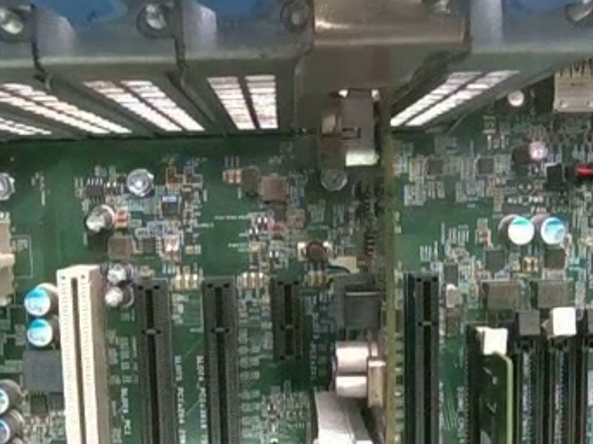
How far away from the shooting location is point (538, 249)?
0.690 feet

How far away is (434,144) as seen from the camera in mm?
209

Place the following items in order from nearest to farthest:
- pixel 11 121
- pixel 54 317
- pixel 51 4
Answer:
pixel 51 4 → pixel 11 121 → pixel 54 317

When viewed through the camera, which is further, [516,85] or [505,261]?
[505,261]

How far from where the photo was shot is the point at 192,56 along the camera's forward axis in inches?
4.00

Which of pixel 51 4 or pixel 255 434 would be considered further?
pixel 255 434

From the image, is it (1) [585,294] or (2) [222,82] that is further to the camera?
(1) [585,294]

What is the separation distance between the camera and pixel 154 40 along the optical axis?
100 millimetres

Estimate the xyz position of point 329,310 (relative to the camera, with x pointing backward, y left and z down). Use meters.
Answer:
(-0.210, -0.010, 0.027)

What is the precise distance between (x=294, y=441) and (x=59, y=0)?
158 millimetres

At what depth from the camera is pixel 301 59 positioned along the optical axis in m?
0.105

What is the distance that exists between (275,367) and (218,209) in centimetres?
5.2

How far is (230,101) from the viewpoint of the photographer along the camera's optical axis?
0.144 metres

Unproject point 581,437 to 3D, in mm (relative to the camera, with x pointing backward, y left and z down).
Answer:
(-209, -90, 68)

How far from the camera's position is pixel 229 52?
0.102 metres

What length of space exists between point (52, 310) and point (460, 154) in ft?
0.434

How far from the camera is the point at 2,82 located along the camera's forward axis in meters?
0.111

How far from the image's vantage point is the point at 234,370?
0.686 feet

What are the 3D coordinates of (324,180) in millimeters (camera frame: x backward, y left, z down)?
(-204, -8, -12)

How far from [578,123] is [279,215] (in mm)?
96

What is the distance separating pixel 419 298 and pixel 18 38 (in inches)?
5.48

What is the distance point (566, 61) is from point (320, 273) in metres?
0.116

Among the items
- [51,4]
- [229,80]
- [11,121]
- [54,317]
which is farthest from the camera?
[54,317]
